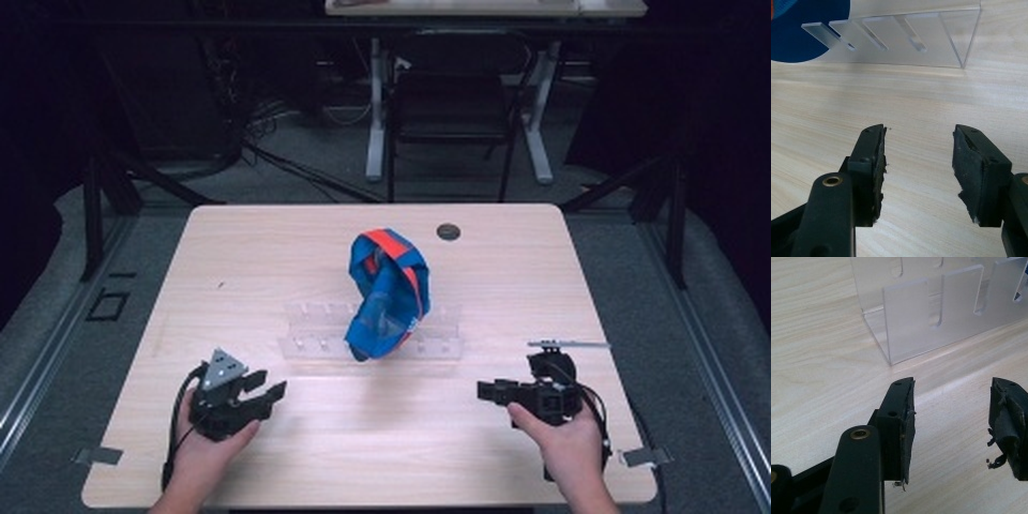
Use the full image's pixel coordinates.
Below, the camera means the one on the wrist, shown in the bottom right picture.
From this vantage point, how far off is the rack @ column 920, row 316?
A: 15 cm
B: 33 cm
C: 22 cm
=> A
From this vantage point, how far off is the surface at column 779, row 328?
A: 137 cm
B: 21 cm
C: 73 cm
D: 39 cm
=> B
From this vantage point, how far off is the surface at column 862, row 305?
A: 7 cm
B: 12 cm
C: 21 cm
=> C
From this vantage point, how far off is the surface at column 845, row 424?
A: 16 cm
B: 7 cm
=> A
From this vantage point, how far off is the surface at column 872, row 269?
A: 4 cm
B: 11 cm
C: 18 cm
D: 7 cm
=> C
